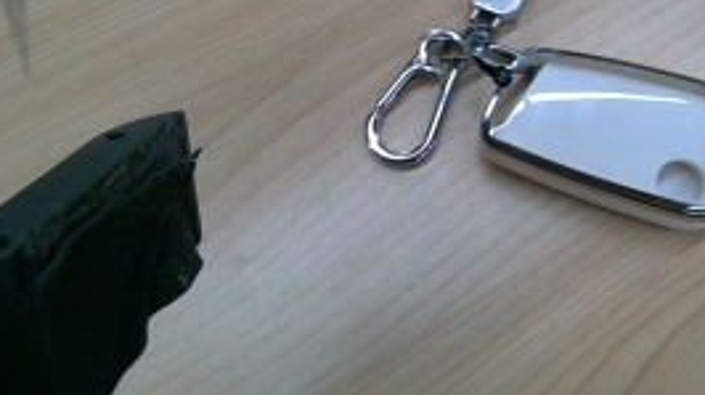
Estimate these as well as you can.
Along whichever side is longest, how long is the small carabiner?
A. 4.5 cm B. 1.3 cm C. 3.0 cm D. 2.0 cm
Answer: A
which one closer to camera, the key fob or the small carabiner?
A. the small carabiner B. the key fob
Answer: B
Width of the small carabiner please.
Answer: 1.7 cm
